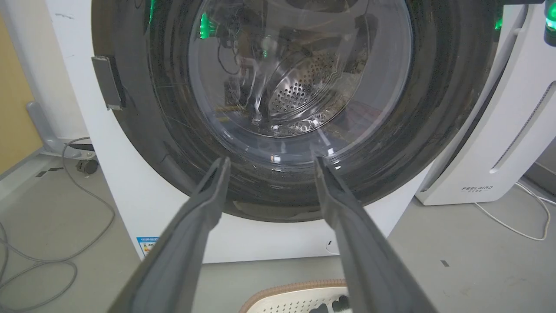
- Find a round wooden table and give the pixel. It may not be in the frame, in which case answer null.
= null
- Q: distance between the point at (199, 50) and the point at (450, 43)? Measure in mm. Number only.
= 322
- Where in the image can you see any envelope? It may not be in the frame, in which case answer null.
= null
- How far is the point at (148, 41) from where the picture was taken? Measure in mm. Number only.
= 234
- How far away does the white slanted appliance at (490, 143) sit from the point where this was shot? Measure in mm. Number only. It may not be in the frame, in which case answer null.
= 619
